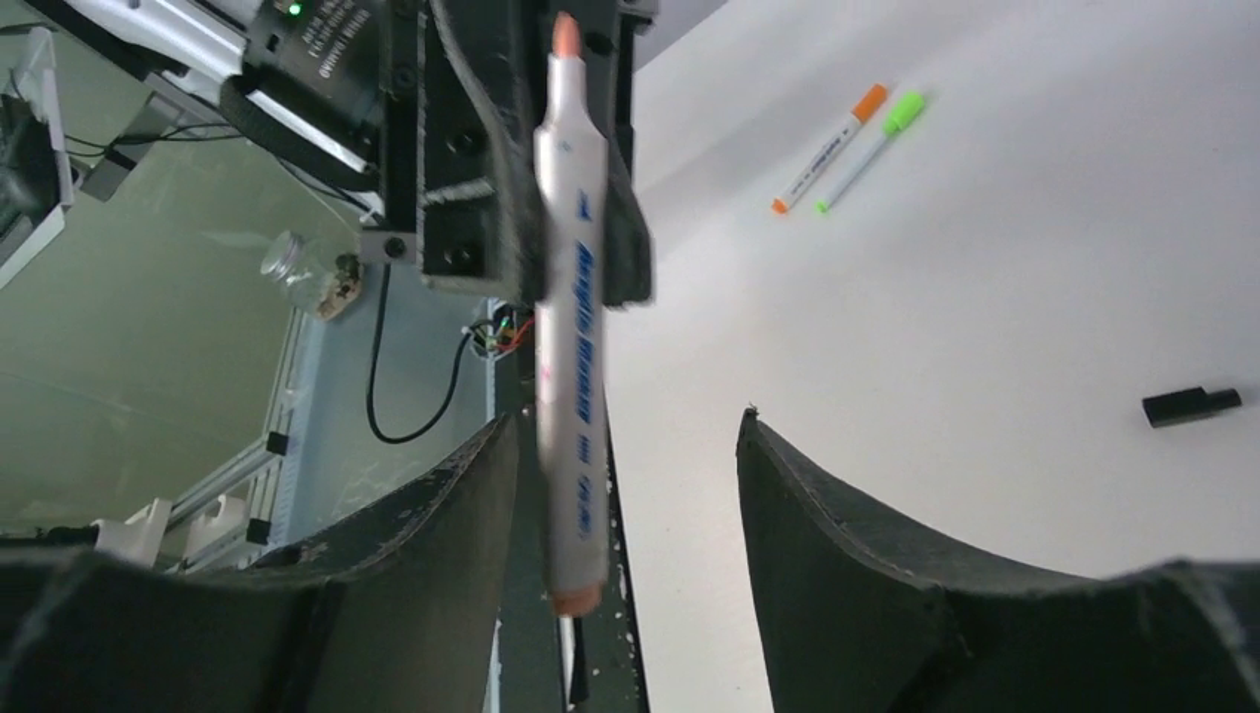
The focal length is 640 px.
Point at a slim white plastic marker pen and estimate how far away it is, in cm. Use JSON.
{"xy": [571, 144], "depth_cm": 13.1}
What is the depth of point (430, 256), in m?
0.167
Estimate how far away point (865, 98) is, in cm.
48.8
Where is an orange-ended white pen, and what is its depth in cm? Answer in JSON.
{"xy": [877, 95], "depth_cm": 48.5}
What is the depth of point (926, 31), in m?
0.491
